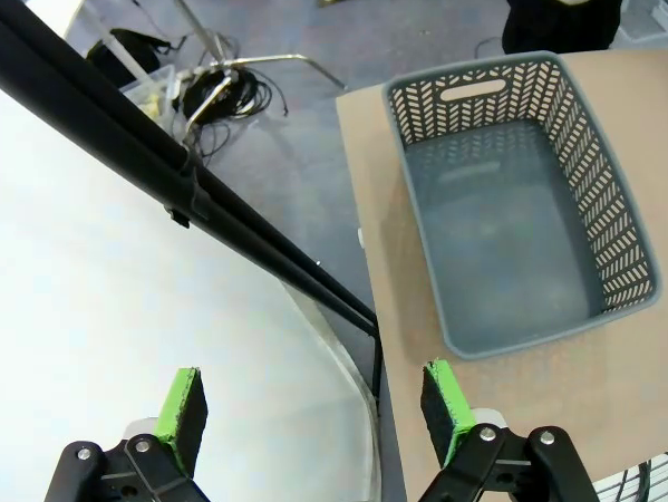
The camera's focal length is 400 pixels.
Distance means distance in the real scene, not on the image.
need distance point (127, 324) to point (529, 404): Around 53.1 cm, point to point.
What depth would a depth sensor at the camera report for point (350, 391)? The camera is 121.6 cm from point (350, 391).
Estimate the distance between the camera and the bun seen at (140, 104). No bun in view, so I can't say.
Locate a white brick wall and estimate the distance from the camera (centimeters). I can't see the white brick wall here.
